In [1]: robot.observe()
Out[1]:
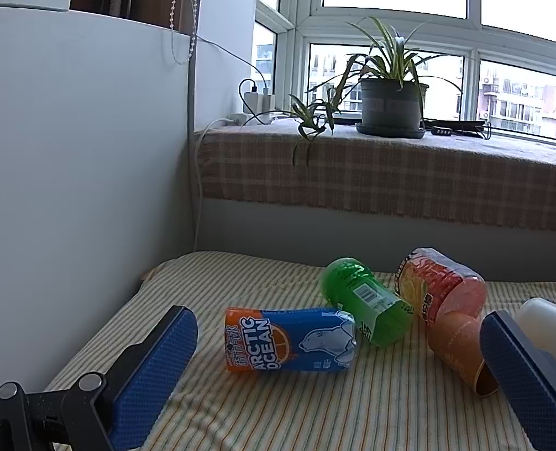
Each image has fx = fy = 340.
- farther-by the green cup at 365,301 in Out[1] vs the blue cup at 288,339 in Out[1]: 5.1 centimeters
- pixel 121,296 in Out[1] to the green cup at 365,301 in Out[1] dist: 38.0 centimeters
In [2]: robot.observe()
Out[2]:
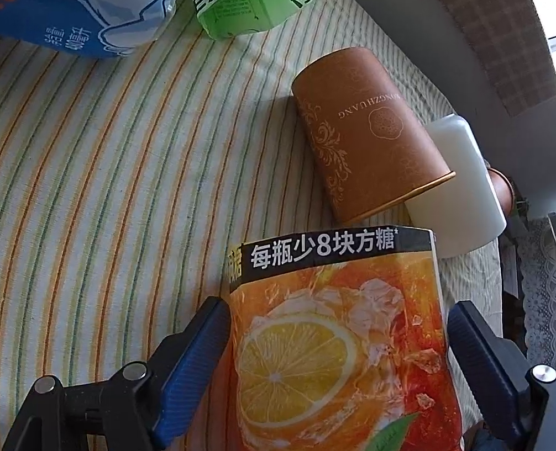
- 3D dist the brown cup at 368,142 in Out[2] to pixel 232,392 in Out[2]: 12.4 centimeters
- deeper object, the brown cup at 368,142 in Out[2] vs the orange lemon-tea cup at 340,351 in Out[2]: the brown cup
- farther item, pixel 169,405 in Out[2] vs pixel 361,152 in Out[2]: pixel 361,152 in Out[2]
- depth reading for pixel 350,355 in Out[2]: 8.3 centimeters
